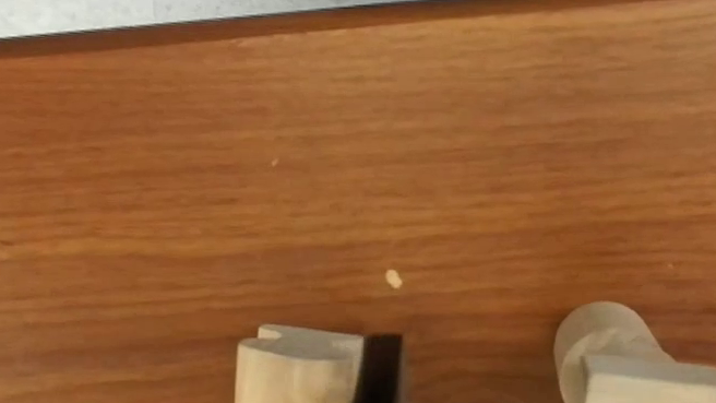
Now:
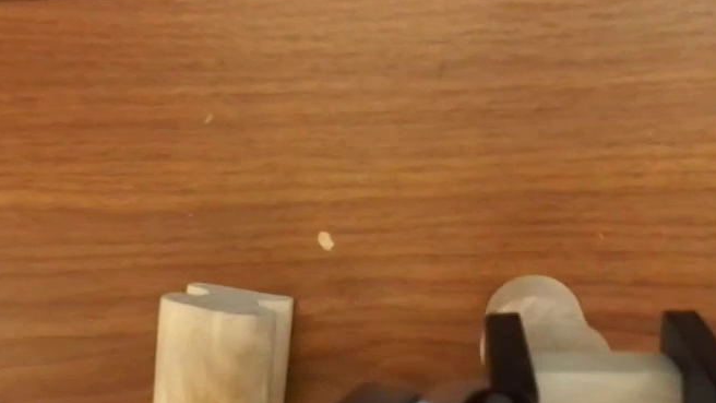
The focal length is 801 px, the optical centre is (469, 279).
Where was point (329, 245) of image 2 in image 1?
[397, 282]
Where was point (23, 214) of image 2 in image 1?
[92, 262]
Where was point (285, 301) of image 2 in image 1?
[356, 341]
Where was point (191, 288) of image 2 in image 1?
[263, 331]
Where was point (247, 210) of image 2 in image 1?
[315, 251]
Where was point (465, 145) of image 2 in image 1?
[531, 180]
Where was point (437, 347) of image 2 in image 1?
[507, 380]
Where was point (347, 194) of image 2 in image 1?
[414, 232]
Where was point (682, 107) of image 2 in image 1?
out of view
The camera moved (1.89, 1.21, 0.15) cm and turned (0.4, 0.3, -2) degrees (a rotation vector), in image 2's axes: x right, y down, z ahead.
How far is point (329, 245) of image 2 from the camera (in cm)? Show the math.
Match in image 1: (397, 282)
Lens distortion: small
Without the rotation = (397, 282) rotated by (-0.4, -0.3, 2) degrees = (393, 285)
Shift in x = 393 - 329 = 64 px
Pixels from centre = 393 - 469 = -76 px
Depth = (focal length * move right - pixels from centre * move ahead) / shift = (801 * 1.89 - (-76) * 0.15) / 64 = (1513.89 - (-11.4)) / 64 = 1525.29 / 64 = 23.8 cm
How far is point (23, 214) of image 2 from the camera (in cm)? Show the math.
Match in image 1: (92, 262)
Lens distortion: small
Without the rotation = (92, 262) rotated by (-0.4, -0.3, 2) degrees = (88, 254)
Shift in x = 88 - 23 = 65 px
Pixels from centre = 88 - 469 = -381 px
Depth = (focal length * move right - pixels from centre * move ahead) / shift = (801 * 1.89 - (-381) * 0.15) / 65 = (1513.89 - (-57.15)) / 65 = 1571.04 / 65 = 24.2 cm
